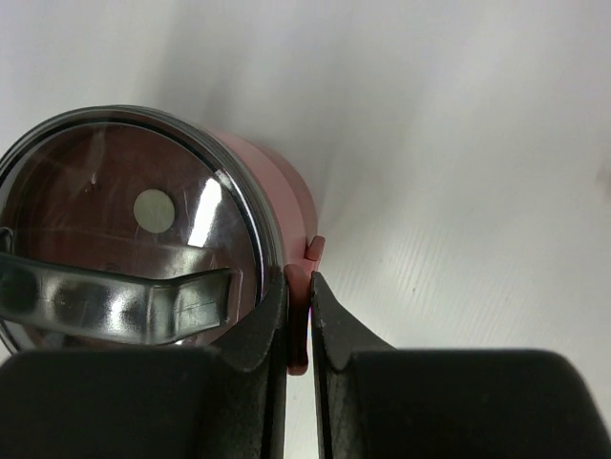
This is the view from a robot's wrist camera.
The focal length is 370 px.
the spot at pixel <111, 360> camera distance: 34 mm
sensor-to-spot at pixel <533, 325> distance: 312 mm
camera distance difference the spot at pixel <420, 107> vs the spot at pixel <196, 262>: 136 mm
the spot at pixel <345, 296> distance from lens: 332 mm
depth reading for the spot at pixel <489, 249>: 308 mm
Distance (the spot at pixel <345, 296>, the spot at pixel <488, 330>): 125 mm
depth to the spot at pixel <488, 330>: 318 mm
